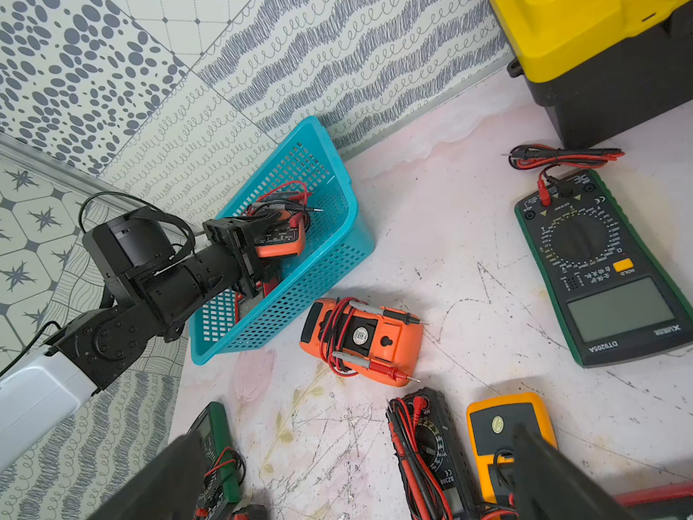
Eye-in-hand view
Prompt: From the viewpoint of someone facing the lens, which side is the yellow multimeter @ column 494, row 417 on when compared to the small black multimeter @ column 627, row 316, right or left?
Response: right

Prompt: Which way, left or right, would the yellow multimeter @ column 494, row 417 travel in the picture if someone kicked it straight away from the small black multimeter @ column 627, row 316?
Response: left

